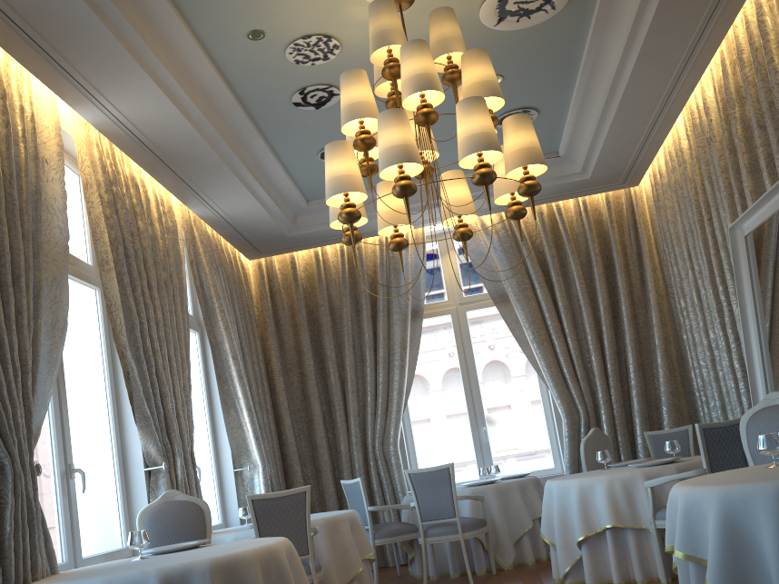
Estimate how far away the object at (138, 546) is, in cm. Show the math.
Endpoints: (139, 530), (138, 560)
True size ≈ 17.6 cm
Apparent size = √((139 − 138)² + (560 − 530)²) = 30 px
Focal length ≈ 810 px
Depth = focal length × true size / apparent size = 810 × 17.6 / 30 = 475.2 cm
